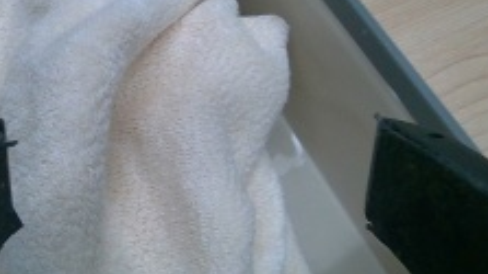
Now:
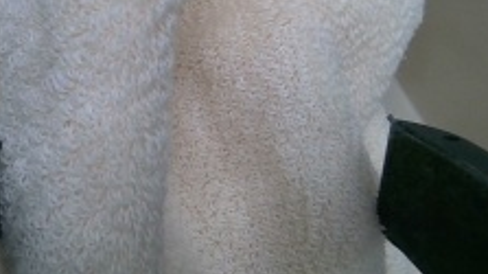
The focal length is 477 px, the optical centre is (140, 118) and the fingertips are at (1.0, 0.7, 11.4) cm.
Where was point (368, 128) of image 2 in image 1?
[254, 173]
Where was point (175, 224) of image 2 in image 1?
[116, 235]
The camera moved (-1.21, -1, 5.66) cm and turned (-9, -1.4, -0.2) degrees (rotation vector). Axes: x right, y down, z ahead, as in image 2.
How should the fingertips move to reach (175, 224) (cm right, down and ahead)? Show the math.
Match in image 1: (116, 235)
Lens distortion: small
With the camera's turn undone = (116, 235) rotated by (9, 1.4, 0.2) degrees = (128, 158)
Shift in y = 158 − 224 = -66 px
Pixels from centre = 158 − 118 = 40 px
Depth = (focal length × move down − pixels from centre × move ahead) ÷ shift = (477 × (-1) − 40 × 5.66) ÷ (-66) = (-477 − 226.4) ÷ (-66) = -703.4 ÷ (-66) = 10.7 cm
Right of the camera = (x − centre x) × depth ÷ focal length = (175 − 140) × 10.7 ÷ 477 = 0.8 cm
Down from the camera = (y − centre y) × depth ÷ focal length = (224 − 118) × 10.7 ÷ 477 = 2.4 cm
Offset = (right, down, depth) − fingertips = (0.8, 2.4, 10.7) − (1.0, 0.7, 11.4) = (-0.2, 1.7, -0.7) cm
Between the fingers? maybe
